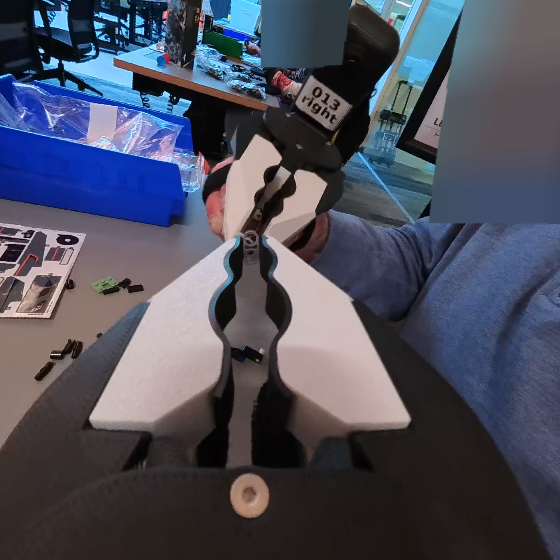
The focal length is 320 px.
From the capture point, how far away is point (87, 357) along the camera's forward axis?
74 mm

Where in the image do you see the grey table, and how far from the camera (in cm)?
[126, 246], 39.8 cm

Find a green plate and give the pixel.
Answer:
[102,284]

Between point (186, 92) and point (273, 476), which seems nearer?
point (273, 476)

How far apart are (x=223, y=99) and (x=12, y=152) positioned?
1334 millimetres

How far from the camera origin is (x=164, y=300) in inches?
3.66

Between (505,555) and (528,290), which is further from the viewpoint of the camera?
(528,290)

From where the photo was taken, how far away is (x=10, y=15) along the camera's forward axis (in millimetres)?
1599

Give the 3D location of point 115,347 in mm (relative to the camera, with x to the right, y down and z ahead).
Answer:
(-41, 17, 77)

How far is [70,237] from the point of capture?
0.378m

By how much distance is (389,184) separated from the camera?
359.9 cm

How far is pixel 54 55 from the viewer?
2.405m

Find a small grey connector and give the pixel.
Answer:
(250, 249)

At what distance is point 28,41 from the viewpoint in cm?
184.2

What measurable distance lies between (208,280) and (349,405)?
2.23 inches

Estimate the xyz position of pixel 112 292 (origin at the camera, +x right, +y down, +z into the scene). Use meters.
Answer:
(-0.183, 0.013, 0.333)

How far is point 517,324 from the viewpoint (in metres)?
0.277

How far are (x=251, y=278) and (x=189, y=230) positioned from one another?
12.6cm

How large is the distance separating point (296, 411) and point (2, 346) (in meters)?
0.303
